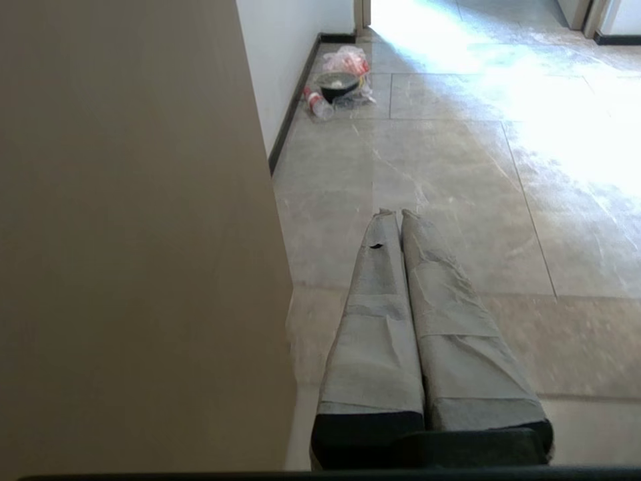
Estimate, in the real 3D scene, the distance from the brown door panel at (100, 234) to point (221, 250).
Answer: 0.197 m.
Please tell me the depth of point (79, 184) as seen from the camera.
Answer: 0.257 m.
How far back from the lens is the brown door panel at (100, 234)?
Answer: 0.275 m.
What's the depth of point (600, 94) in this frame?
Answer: 1.652 m.
